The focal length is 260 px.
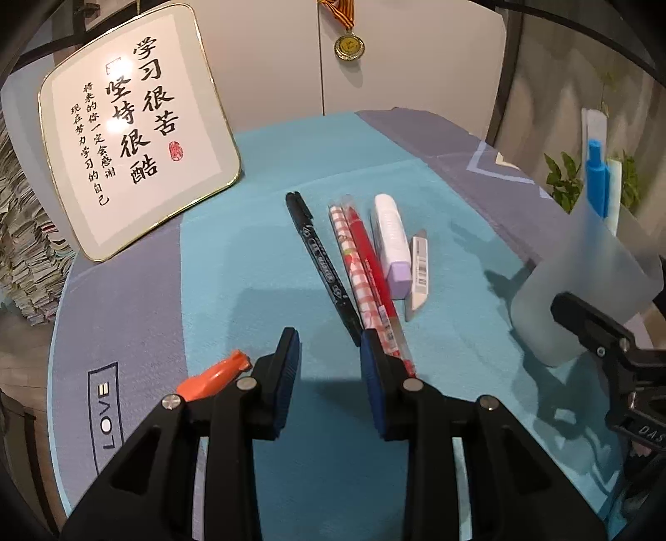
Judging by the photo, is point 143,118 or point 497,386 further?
point 143,118

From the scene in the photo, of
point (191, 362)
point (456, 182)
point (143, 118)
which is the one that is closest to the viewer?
point (191, 362)

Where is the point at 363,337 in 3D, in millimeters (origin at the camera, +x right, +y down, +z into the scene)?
(14, 30, 115)

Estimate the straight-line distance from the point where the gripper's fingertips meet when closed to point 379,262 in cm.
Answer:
5.7

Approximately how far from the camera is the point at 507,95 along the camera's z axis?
52.4 centimetres

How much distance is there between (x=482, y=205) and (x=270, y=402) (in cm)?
23.8

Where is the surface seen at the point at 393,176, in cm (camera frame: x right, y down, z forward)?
(5.9, -9.4, 23.4)

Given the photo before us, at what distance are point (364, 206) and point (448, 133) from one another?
23.5 cm

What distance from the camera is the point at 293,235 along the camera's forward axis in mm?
187

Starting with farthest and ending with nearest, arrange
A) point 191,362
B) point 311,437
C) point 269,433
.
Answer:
point 191,362 > point 311,437 > point 269,433

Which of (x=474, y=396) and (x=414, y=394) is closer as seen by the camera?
(x=414, y=394)

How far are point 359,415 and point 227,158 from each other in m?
0.24

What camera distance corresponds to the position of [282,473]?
0.09 metres

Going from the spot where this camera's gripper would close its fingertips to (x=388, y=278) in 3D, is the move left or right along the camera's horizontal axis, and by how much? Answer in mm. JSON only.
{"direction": "right", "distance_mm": 31}

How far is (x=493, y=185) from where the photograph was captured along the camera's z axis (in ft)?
0.76

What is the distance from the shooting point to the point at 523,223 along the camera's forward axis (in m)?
0.20

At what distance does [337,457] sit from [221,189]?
240mm

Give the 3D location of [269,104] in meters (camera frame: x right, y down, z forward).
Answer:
(-0.139, -0.357, 0.447)

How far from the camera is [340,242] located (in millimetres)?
173

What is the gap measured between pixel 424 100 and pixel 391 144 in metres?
0.40

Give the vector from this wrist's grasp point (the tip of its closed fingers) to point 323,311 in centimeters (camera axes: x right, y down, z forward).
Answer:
(-0.6, -1.1, 2.0)

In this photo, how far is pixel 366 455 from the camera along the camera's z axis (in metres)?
0.10

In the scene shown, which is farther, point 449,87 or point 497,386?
point 449,87

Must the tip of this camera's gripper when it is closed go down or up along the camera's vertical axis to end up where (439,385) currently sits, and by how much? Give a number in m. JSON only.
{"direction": "down", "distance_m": 0.026}

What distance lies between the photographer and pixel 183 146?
0.621 feet

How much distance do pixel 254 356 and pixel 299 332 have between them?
2.9cm

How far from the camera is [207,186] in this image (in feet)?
0.71
